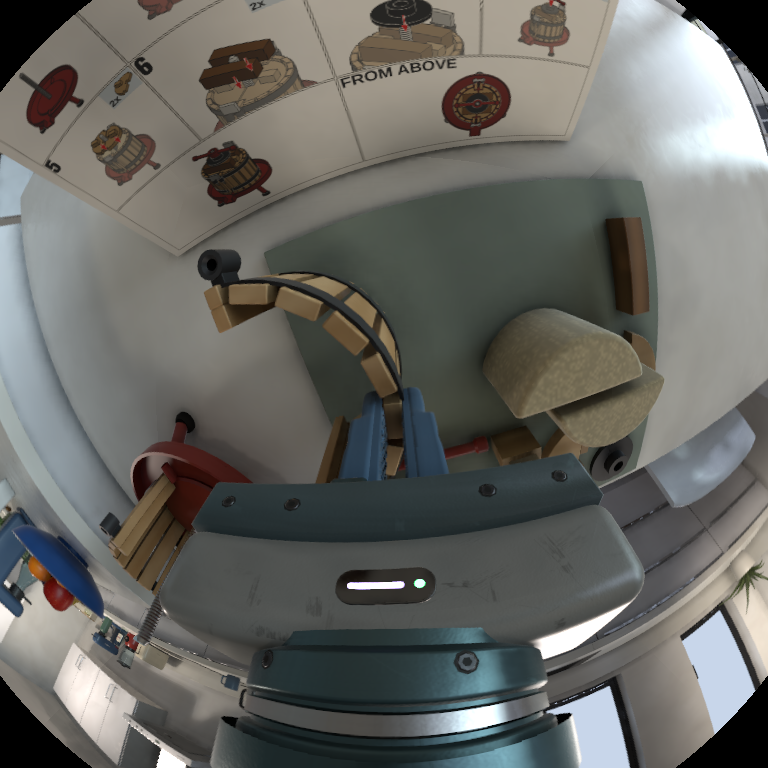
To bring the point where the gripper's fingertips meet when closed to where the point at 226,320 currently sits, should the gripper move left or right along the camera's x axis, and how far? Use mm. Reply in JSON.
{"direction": "left", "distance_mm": 82}

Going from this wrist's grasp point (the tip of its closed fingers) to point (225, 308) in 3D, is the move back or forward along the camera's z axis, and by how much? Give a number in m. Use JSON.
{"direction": "back", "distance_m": 0.040}

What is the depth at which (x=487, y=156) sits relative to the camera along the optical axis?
0.20 m

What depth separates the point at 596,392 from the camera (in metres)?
0.18

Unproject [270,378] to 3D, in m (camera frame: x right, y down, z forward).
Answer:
(-0.120, -0.006, 0.292)

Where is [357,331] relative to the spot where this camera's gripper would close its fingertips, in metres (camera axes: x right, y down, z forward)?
(-0.017, -0.035, -0.036)

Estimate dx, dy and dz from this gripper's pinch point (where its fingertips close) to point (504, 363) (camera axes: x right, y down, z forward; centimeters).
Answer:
(9.2, -2.8, 5.9)

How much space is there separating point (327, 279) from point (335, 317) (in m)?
0.08

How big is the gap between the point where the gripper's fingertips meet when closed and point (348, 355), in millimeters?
121

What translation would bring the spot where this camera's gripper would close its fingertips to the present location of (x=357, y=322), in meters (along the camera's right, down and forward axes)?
(-0.018, -0.040, -0.034)

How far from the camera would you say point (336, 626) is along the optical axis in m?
0.04

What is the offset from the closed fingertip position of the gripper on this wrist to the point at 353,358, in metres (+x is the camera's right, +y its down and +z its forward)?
(-0.034, -0.036, 0.109)

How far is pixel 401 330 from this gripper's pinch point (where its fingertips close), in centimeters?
11.5

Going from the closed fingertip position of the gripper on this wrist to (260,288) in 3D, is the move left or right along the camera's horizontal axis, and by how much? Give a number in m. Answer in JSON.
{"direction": "left", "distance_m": 0.061}

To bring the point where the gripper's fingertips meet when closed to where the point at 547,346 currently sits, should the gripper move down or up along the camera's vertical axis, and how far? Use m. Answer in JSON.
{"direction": "up", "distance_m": 0.038}

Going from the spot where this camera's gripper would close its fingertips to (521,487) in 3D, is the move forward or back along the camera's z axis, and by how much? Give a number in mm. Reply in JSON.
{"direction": "back", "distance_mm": 99}

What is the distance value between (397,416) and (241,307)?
10.0 cm

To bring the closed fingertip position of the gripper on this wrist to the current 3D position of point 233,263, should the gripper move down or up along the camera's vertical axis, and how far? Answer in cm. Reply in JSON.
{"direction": "up", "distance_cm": 7.3}

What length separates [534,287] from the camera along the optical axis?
0.24 m

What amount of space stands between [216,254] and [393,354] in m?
0.12
